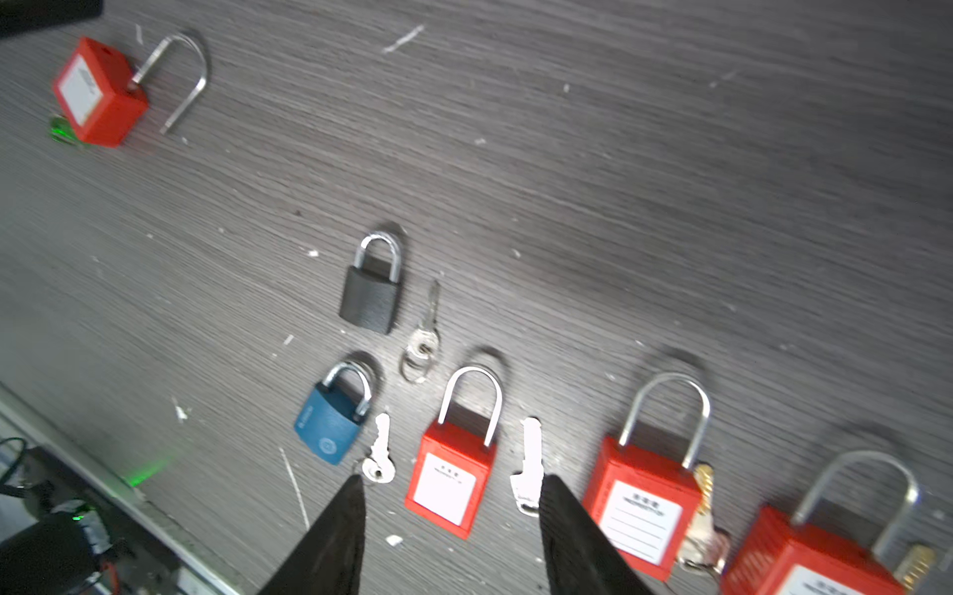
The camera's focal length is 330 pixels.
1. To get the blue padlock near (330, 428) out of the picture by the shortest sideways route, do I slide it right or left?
left
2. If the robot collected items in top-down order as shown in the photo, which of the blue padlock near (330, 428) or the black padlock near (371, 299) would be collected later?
the blue padlock
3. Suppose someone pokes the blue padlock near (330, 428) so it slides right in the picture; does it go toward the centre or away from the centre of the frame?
toward the centre
